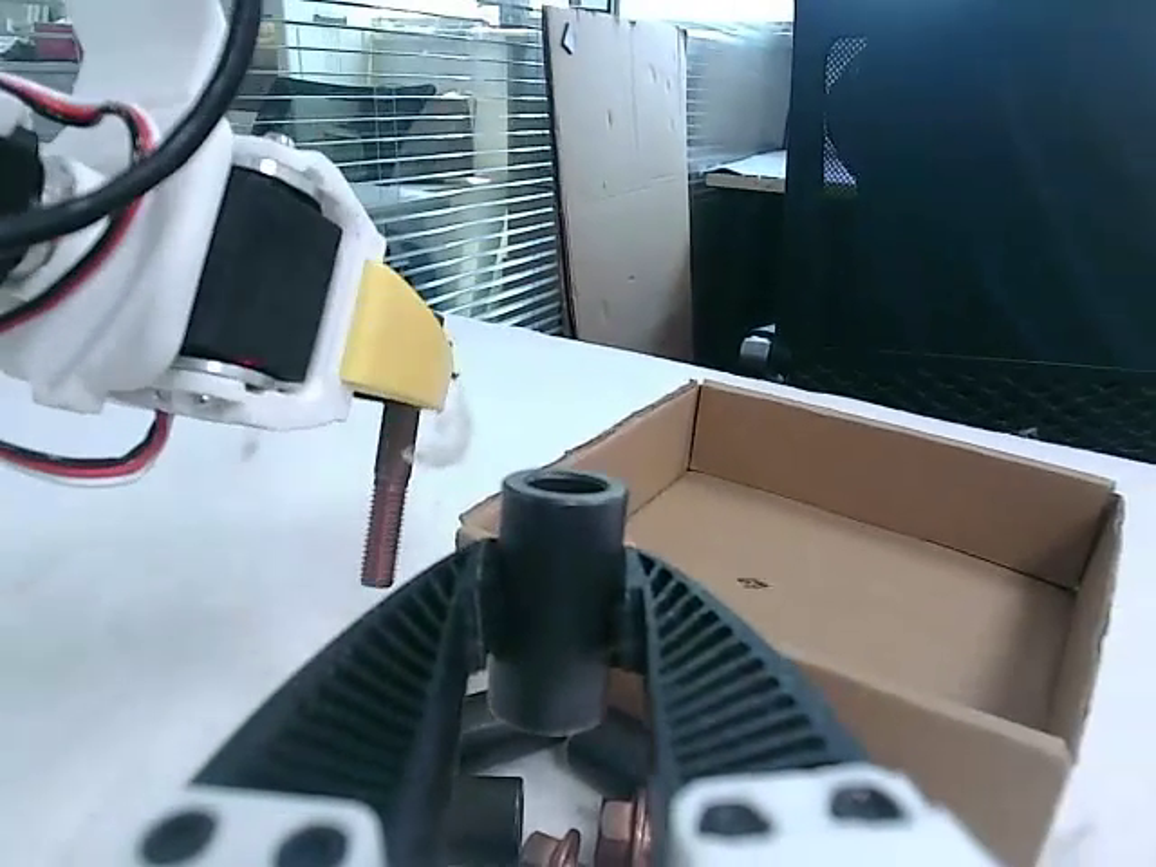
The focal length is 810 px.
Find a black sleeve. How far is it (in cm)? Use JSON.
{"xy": [557, 605], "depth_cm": 12.2}
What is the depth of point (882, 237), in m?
0.648
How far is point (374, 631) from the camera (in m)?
0.106
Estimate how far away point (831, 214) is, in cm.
66.1
